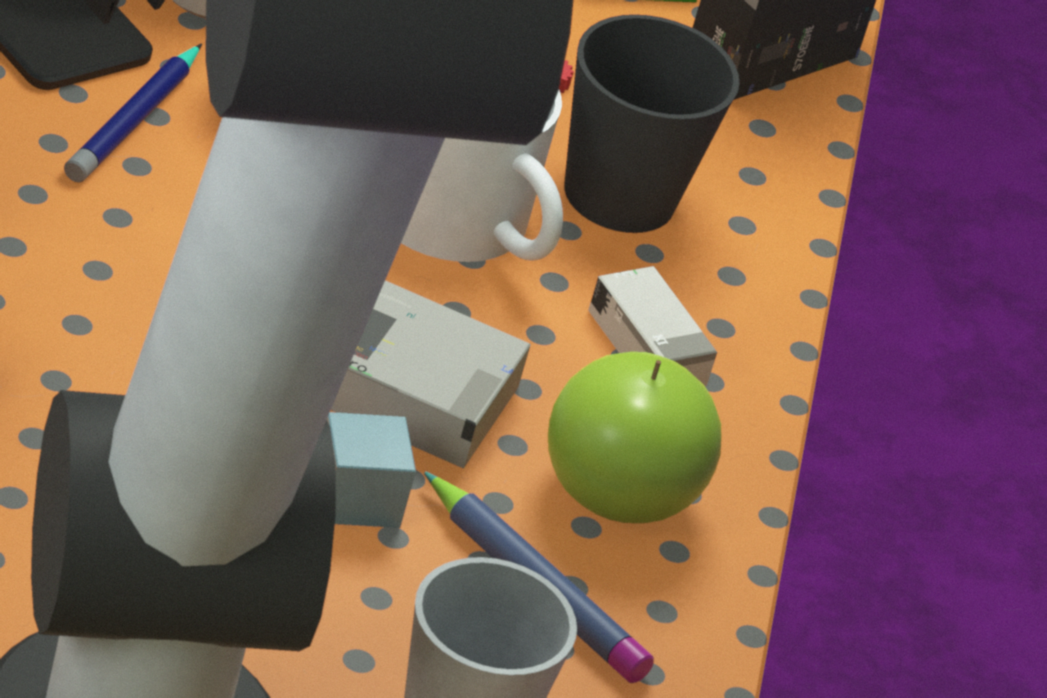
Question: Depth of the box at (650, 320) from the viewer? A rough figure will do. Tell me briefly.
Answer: Close to 229 centimeters.

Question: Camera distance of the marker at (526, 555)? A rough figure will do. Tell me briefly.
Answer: 216 centimeters.

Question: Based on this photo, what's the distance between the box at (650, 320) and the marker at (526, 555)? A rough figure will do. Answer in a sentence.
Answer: It's about 18 centimeters.

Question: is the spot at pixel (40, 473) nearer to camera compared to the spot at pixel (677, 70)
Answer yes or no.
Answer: Yes

